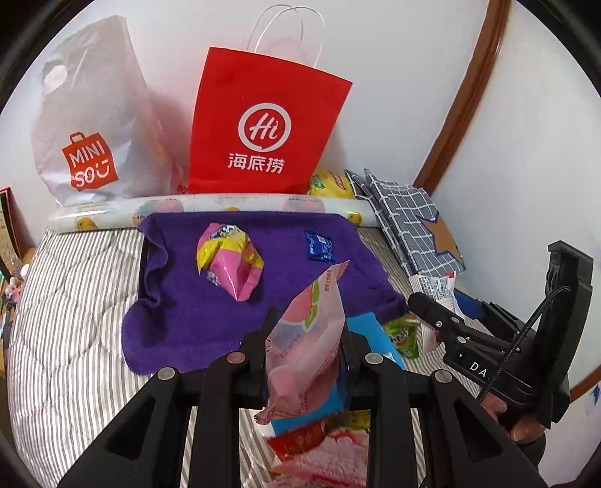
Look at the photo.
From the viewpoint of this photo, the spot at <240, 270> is 9.7 in away.
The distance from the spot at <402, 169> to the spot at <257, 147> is 20.2 in.
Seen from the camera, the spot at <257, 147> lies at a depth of 13.4 in.
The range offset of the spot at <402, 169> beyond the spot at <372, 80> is 9.6 in.
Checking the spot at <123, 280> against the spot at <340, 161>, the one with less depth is the spot at <123, 280>.
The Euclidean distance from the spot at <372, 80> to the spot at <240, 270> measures 20.3 in.
